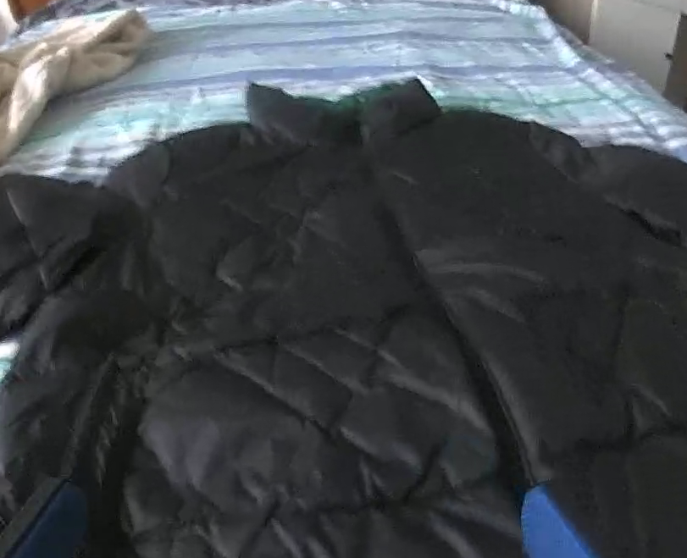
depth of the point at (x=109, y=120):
66.1 centimetres
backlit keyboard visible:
no
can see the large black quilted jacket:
yes
